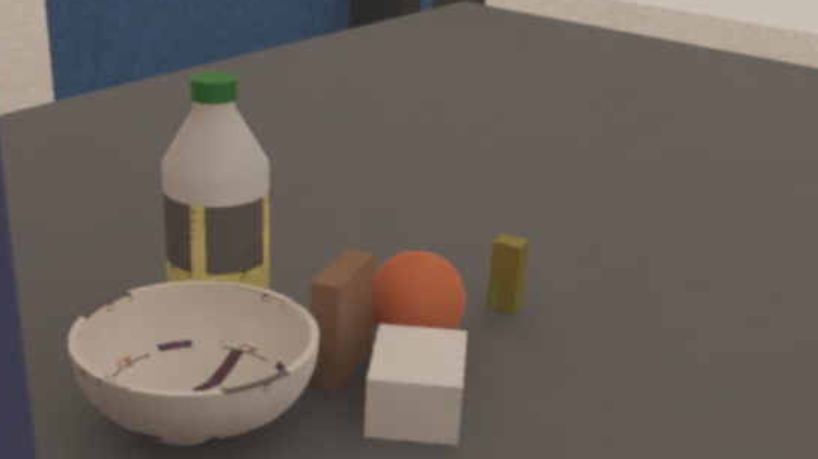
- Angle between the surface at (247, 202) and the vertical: 1 degree
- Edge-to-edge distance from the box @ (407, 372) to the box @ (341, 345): 1.6 centimeters
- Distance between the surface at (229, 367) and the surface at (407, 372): 12.6 centimeters
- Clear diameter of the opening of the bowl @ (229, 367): 13.7 centimeters
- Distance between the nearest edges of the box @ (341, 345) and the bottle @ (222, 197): 5.2 centimeters
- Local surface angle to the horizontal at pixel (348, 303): 90 degrees
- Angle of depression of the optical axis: 22 degrees
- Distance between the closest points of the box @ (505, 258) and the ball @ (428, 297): 4.7 centimeters
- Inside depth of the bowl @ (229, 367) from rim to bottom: 5.4 centimeters
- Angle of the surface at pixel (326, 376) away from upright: 0 degrees
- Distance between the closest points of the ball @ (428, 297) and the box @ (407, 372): 2.1 centimeters
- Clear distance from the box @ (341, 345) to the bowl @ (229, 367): 0.4 centimeters
